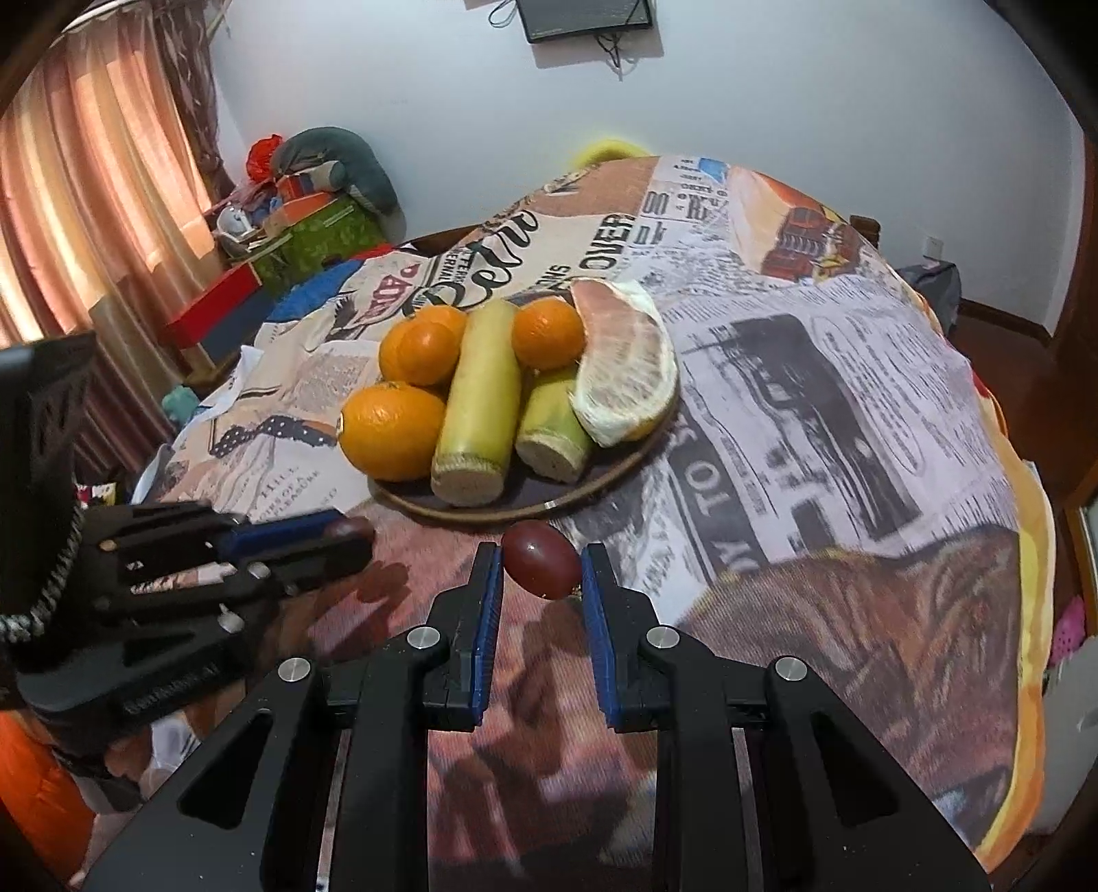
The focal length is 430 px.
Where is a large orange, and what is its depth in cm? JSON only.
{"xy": [390, 425], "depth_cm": 19.1}
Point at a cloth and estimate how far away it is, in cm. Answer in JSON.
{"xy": [836, 503], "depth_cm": 16.1}
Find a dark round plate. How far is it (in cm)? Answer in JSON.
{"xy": [528, 497], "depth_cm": 19.7}
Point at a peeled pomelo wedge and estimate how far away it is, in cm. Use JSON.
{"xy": [626, 379], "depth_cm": 19.6}
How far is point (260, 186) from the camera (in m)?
1.257
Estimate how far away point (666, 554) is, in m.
0.166
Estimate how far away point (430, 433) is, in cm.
19.8
